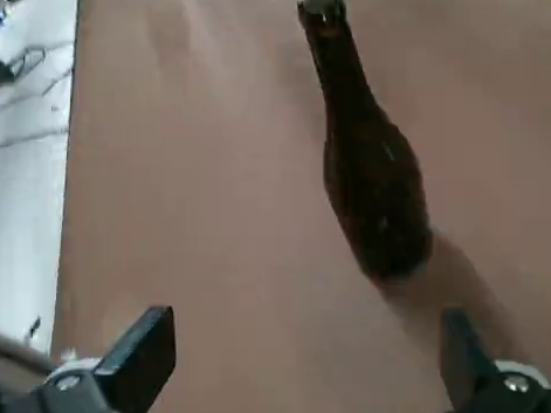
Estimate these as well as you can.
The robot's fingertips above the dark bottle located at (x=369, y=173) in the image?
Nope.
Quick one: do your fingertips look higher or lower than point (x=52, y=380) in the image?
In the image, the fingertips appear higher than point (x=52, y=380).
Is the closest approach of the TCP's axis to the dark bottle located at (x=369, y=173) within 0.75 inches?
Nope
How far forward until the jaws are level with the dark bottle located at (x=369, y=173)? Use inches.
The dark bottle located at (x=369, y=173) is 8.1 inches ahead.
